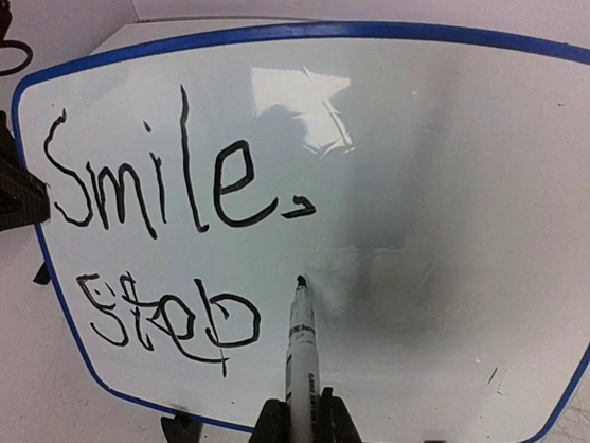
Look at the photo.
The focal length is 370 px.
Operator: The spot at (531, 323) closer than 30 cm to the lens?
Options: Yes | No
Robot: Yes
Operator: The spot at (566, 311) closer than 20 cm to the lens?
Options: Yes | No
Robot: Yes
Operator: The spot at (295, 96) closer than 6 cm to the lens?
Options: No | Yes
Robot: No
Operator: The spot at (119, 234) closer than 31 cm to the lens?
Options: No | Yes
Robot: Yes
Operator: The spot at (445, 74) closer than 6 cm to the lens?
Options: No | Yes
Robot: No
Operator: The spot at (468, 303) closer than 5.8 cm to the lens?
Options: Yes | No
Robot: No
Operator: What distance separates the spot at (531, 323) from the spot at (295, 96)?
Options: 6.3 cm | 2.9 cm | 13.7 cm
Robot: 13.7 cm
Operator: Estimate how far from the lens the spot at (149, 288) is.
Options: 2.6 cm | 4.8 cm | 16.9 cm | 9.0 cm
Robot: 16.9 cm
